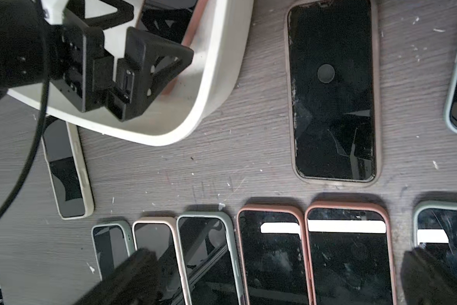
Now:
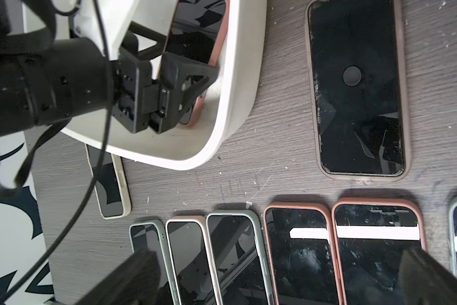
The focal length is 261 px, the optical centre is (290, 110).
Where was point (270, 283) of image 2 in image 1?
[241, 285]
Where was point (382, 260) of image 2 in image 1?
[351, 261]
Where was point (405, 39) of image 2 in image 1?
[380, 50]
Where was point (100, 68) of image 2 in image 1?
moved
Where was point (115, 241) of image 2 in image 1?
[75, 242]
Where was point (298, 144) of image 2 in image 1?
[273, 147]
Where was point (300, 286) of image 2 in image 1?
[271, 287]
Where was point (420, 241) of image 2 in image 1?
[387, 243]
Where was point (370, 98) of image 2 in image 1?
[345, 105]
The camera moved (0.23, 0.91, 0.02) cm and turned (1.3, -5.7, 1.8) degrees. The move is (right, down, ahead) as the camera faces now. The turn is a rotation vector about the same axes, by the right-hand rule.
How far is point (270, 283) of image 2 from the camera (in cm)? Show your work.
Match in image 1: (241, 285)
Lens distortion: small, but non-square pixels can throw off triangulation
Depth ~ 29.6 cm
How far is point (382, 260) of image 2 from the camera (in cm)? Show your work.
Match in image 1: (351, 261)
Lens distortion: small, but non-square pixels can throw off triangulation
Depth ~ 23.1 cm
